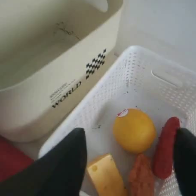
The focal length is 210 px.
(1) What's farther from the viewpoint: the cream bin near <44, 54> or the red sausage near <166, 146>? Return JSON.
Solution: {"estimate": "cream bin"}
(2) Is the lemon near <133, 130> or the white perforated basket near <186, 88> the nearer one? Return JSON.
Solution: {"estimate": "lemon"}
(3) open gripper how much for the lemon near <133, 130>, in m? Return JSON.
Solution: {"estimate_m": 0.056}
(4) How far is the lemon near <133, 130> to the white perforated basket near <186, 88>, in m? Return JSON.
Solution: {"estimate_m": 0.111}
